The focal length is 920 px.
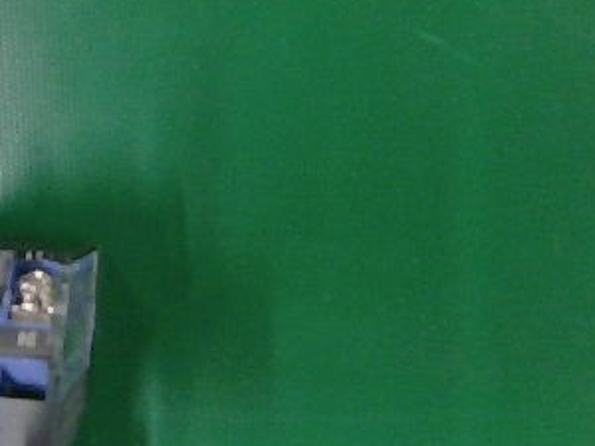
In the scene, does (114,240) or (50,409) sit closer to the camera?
(50,409)

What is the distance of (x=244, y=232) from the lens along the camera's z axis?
182 millimetres

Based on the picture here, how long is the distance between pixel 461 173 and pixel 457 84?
0.68 inches

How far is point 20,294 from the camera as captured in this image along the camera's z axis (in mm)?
155

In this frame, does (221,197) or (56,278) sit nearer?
(56,278)

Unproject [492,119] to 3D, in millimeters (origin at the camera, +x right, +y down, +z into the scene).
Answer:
(37, -20, 182)

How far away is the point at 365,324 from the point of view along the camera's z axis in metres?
0.19

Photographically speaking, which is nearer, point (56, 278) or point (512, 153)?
point (56, 278)

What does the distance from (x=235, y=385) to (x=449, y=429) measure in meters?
0.04

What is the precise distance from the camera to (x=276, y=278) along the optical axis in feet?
0.60

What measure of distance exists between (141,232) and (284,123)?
3.5 cm

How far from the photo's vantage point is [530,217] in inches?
7.30

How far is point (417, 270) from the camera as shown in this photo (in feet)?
0.61

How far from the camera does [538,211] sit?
18.5 centimetres

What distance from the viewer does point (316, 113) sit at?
7.05 inches

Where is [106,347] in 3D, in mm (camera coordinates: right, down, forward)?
(-38, 25, 183)

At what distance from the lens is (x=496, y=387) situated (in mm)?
190

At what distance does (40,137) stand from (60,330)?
4.1cm

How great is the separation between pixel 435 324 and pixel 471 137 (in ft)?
0.12

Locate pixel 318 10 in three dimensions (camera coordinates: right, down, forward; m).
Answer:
(0.004, -0.041, 0.176)
